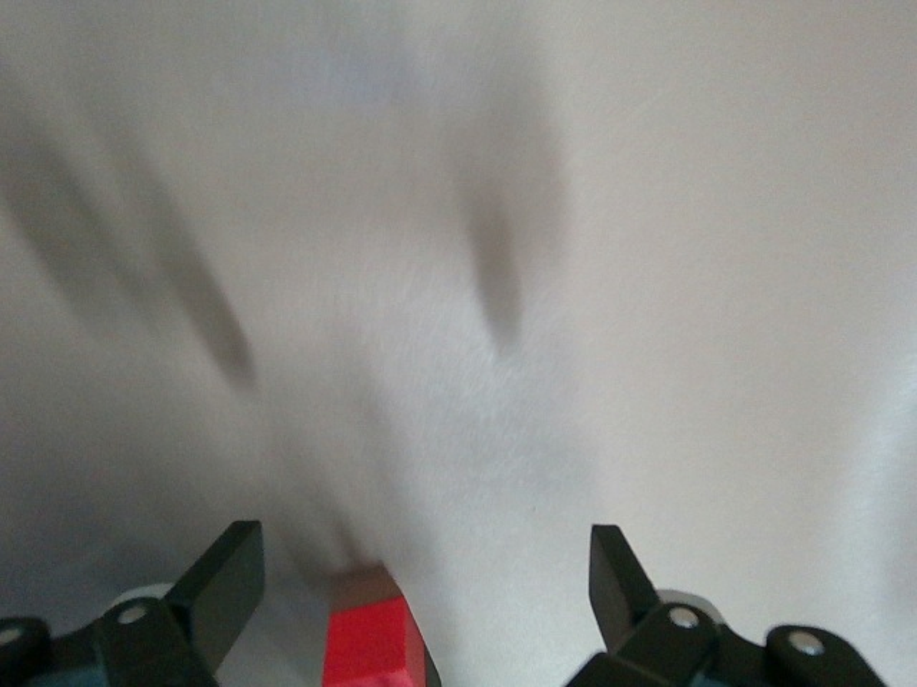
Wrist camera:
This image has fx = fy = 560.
**What's the lateral misalignment of the red cube at (371, 644) relative to the jaws? No need to be exact. Spell it out.**
Left by twenty-six millimetres

**In the gripper's frame of reference, is the red cube at (371, 644) up or down from the jaws' axis, and how much? No need to be exact. Spell it out.**
Down by fifty-nine millimetres

**In the approach direction, what's the distance between the fingertips and the red cube at (371, 644)? No need to be exact. Spell it out.**
Forty-nine millimetres

